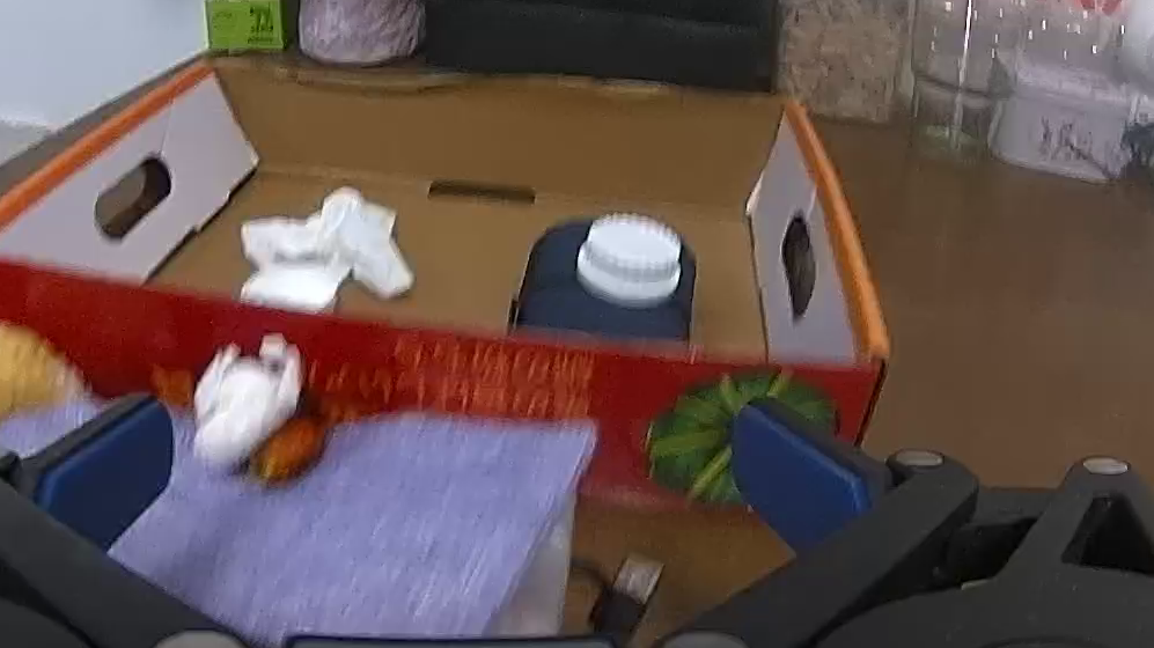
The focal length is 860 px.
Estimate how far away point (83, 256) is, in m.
0.354
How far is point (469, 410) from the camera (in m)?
0.260
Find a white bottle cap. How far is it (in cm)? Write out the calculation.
Location: (630, 253)
Edges: (578, 258), (680, 262)
Apparent span = √((680 − 578)² + (262 − 258)²) = 102 px
True span ≈ 4.0 cm
Depth = focal length × true span ÷ apparent span = 860 × 4.0 ÷ 102 = 33.7 cm
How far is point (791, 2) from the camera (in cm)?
56.8
